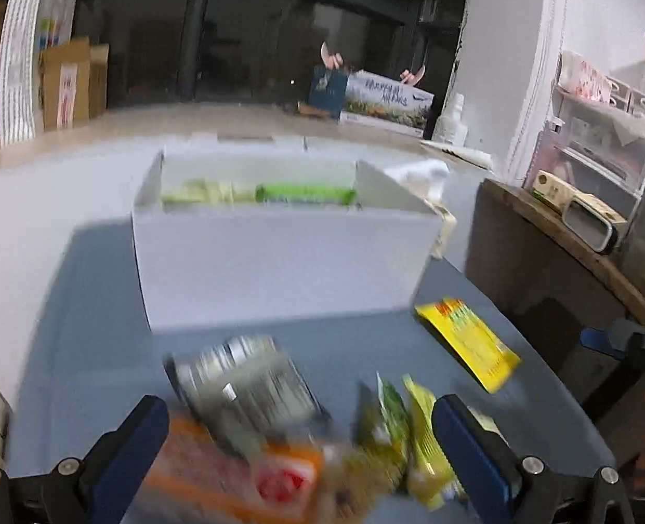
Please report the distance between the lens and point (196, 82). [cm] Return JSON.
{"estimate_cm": 82.3}
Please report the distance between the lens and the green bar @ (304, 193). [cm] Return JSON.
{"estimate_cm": 44.5}
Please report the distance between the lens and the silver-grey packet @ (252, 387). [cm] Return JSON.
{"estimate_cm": 18.3}
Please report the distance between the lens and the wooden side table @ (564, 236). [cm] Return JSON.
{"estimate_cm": 51.7}
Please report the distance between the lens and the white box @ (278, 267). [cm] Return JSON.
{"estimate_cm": 27.5}
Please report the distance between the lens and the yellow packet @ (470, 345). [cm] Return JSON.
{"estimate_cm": 31.6}
